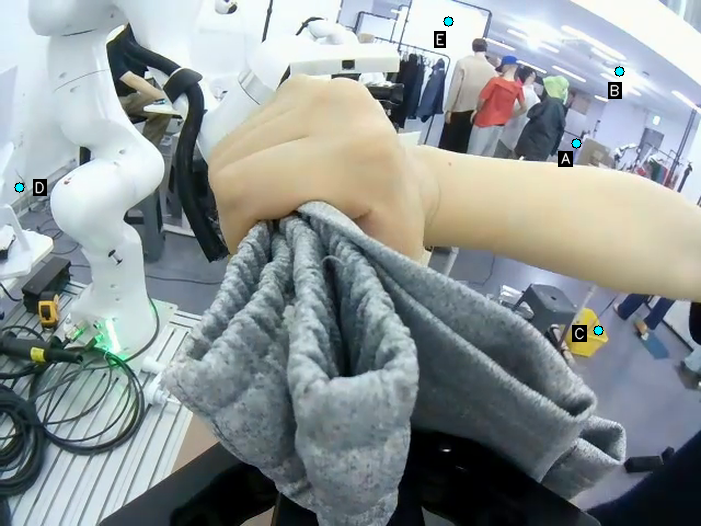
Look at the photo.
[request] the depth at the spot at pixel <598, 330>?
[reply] The camera is 2.25 m from the spot at pixel <598, 330>.
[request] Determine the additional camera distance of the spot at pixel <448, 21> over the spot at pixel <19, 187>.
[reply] 1.52 m, approximately.
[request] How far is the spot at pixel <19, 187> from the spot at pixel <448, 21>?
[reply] The distance is about 4.30 m.
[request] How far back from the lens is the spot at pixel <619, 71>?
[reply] It's about 4.24 m away.
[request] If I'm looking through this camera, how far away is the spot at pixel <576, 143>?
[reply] 5.01 m.
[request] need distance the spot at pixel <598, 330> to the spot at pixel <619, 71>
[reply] roughly 4.41 m
